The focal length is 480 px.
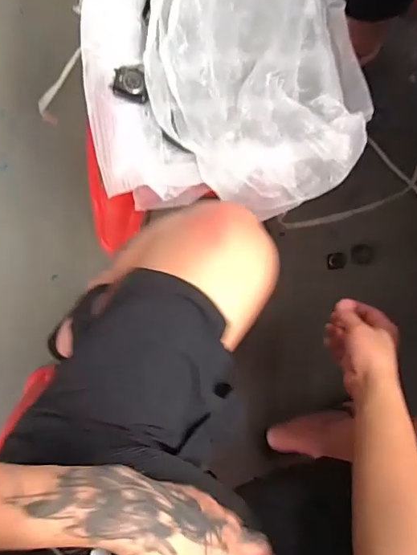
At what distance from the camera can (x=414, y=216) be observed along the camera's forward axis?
42.78 inches

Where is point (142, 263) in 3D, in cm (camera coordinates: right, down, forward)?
(-6.6, -1.2, 48.0)

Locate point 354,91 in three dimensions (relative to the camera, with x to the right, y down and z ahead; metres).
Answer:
(0.174, -0.220, 0.643)

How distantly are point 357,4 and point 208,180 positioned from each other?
0.46 m

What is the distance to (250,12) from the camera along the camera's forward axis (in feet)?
1.97

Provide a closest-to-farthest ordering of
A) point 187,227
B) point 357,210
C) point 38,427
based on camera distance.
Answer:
point 38,427 → point 187,227 → point 357,210

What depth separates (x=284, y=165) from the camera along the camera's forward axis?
0.58 metres

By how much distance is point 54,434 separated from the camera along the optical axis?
1.331 feet

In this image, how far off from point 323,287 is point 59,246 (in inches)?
21.77

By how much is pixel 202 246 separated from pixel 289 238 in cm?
62.6

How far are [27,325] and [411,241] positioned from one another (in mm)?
819

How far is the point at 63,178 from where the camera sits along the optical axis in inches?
37.97

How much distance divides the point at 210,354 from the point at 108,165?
0.27 metres

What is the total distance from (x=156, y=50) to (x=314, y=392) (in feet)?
2.33

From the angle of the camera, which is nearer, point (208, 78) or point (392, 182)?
point (208, 78)

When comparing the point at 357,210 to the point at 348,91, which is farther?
the point at 357,210

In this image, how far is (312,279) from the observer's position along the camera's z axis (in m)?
1.04

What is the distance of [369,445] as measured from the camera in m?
0.47

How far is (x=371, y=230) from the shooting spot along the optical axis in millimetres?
1091

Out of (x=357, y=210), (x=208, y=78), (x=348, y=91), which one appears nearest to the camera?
(x=208, y=78)

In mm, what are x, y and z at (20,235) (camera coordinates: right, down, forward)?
(-376, -80, 950)

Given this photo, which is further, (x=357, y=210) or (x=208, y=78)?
(x=357, y=210)

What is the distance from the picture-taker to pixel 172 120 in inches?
22.10
